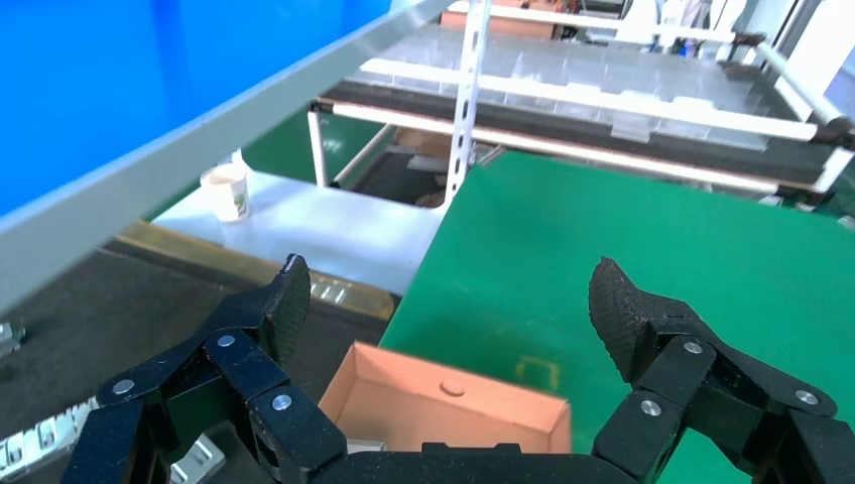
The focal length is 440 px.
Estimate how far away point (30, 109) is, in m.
0.112
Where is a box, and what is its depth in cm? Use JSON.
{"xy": [444, 403], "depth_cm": 38.8}
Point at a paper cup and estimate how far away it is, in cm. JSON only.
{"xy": [227, 192], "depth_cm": 75.1}
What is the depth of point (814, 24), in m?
1.583
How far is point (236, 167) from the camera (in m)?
0.755
